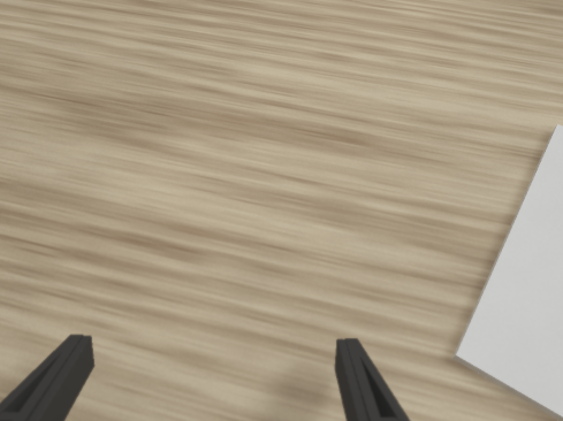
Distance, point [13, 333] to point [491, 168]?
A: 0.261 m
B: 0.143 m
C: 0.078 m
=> B: 0.143 m
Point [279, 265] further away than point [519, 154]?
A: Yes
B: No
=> B: No
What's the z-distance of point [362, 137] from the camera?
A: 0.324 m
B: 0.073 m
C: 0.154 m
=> C: 0.154 m
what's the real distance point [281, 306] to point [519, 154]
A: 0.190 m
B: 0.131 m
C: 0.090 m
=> C: 0.090 m
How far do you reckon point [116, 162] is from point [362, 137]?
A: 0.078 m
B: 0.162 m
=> A: 0.078 m
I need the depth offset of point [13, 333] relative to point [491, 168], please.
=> -0.031 m
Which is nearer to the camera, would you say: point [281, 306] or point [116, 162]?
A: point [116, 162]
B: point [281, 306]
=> B: point [281, 306]
